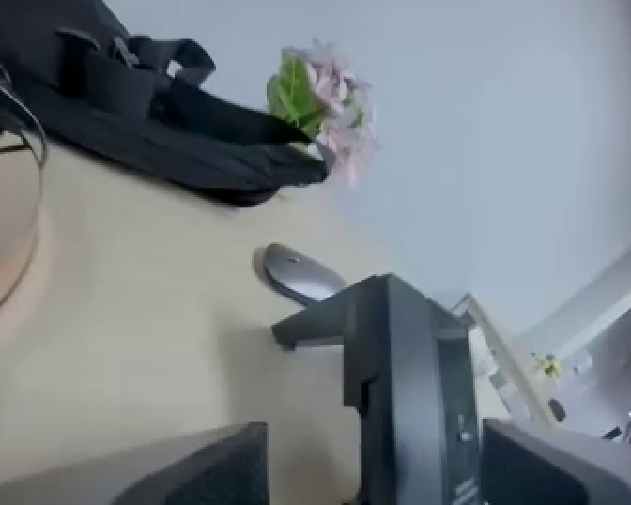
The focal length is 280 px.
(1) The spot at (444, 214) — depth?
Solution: Close to 116.3 cm.
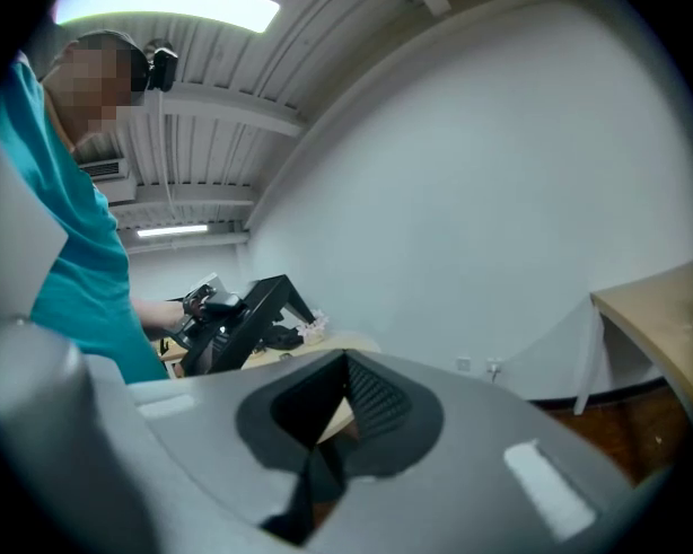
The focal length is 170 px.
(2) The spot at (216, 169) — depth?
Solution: Close to 175.9 cm.
